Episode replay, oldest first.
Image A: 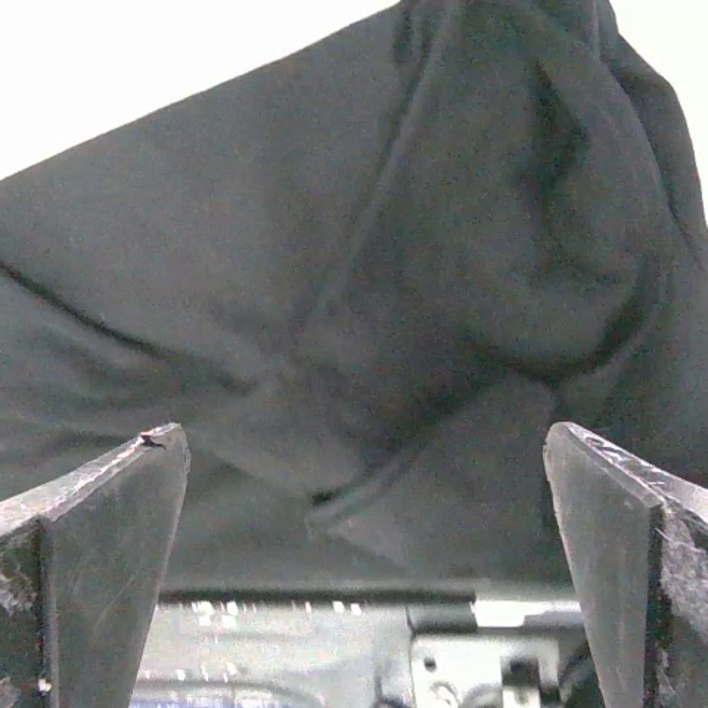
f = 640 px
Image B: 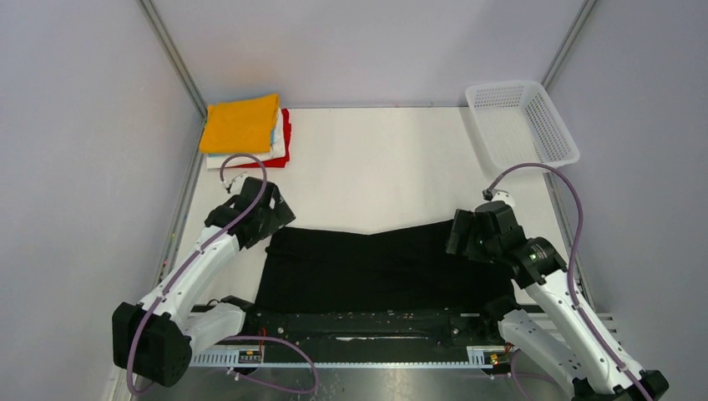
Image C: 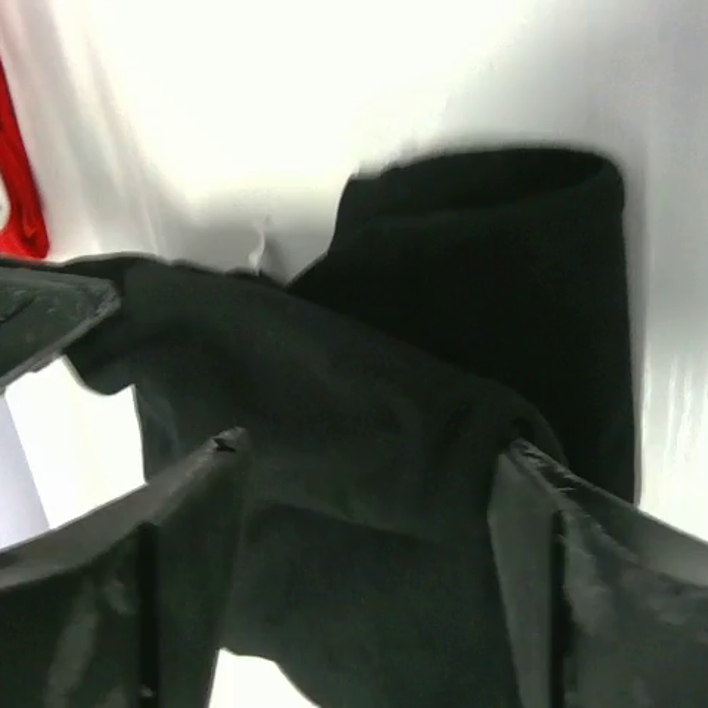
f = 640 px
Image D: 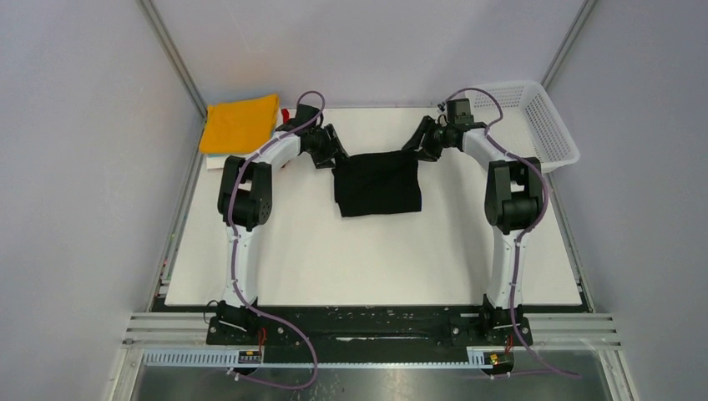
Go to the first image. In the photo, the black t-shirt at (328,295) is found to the left of the gripper.
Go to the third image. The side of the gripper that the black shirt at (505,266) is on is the right.
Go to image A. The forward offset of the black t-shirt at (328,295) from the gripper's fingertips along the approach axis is 4.8 inches.
